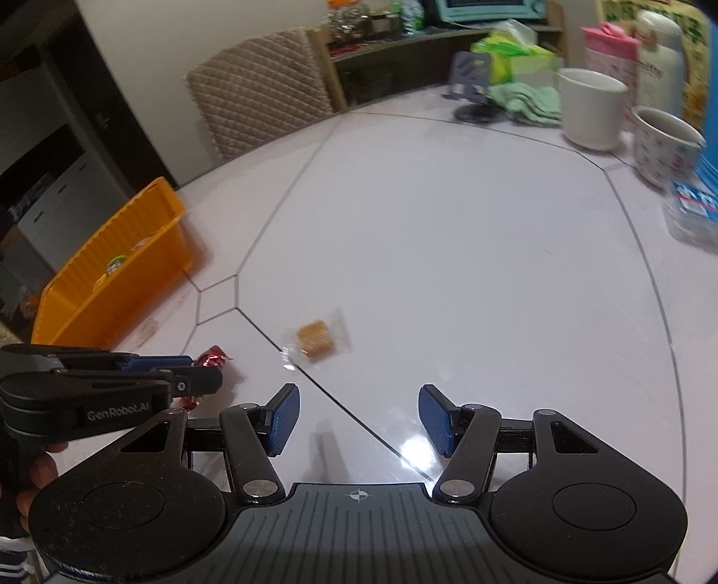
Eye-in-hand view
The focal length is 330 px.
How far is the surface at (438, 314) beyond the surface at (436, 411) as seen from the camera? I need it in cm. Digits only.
11.2
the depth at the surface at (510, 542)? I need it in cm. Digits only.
4.0
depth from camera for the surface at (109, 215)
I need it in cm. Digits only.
226.2
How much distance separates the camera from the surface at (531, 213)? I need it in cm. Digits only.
25.8
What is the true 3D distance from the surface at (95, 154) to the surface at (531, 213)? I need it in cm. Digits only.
338.0
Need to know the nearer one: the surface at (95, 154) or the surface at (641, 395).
surface at (641, 395)
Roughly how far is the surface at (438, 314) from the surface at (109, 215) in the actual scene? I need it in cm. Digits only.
313.7
